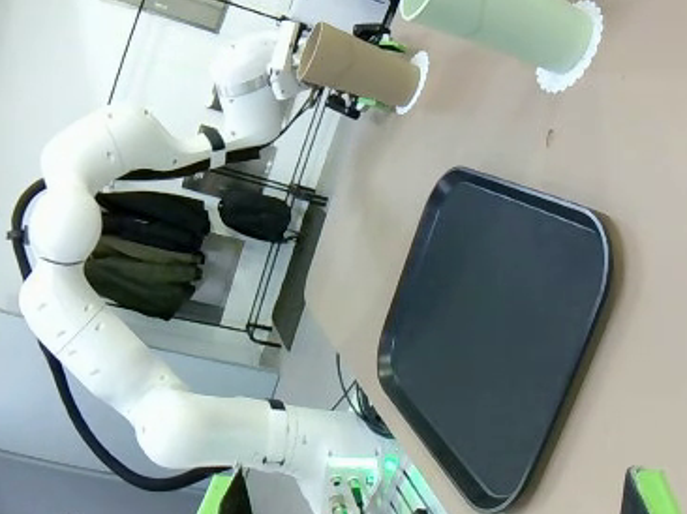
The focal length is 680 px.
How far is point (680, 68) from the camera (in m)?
0.460
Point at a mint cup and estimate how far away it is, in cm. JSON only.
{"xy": [498, 8], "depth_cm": 52.8}
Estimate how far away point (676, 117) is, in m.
0.456
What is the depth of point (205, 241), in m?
4.294
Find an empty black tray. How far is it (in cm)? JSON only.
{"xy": [498, 332], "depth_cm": 60.4}
